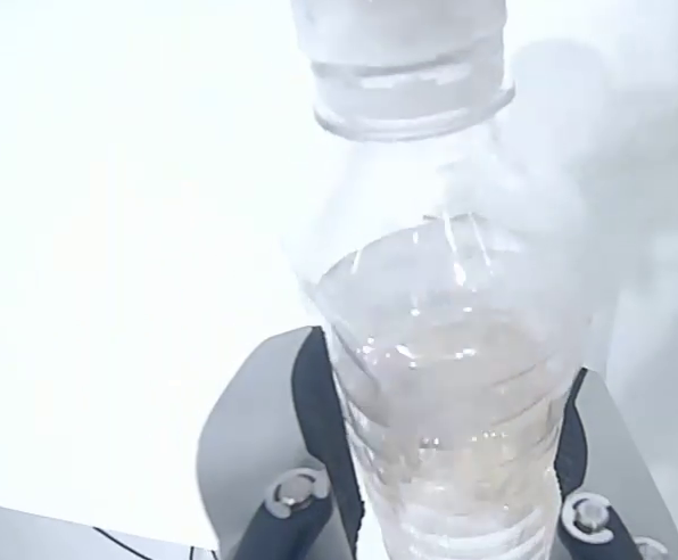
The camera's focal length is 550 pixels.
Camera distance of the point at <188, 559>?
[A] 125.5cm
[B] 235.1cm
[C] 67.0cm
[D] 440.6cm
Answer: A
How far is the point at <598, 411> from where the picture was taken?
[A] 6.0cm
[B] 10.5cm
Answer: B
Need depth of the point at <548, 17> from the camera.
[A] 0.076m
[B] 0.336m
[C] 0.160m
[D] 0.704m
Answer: C
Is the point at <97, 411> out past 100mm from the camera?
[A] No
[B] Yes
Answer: B
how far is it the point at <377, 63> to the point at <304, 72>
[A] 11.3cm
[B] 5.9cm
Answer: A
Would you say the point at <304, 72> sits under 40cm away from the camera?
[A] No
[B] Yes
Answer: B
